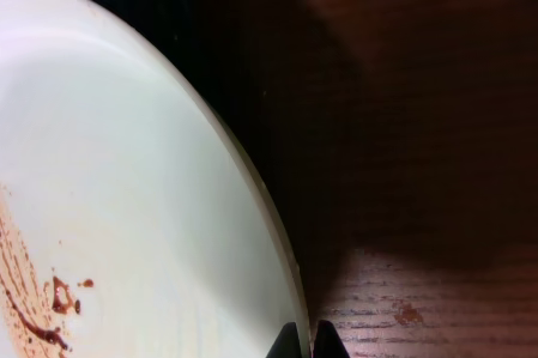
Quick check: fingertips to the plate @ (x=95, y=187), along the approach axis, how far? Along the tool axis, the plate @ (x=95, y=187) sits beyond the tool tip by 3.5 cm.
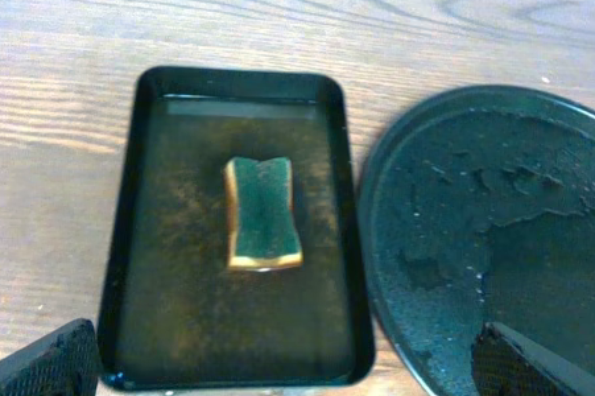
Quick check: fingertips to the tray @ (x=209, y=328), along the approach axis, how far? Along the tool axis, the tray @ (x=209, y=328) sits beyond the tool tip by 17.1 cm.
